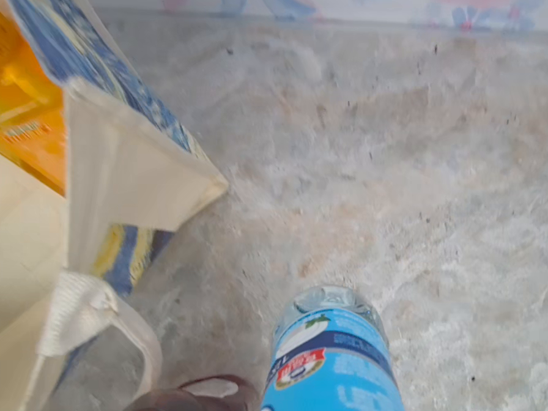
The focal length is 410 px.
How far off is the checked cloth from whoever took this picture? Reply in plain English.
I can't spot any checked cloth.
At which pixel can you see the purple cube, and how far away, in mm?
I'd need a view that shows the purple cube, and this one doesn't.
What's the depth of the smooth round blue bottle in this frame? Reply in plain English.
It's 101 millimetres away.
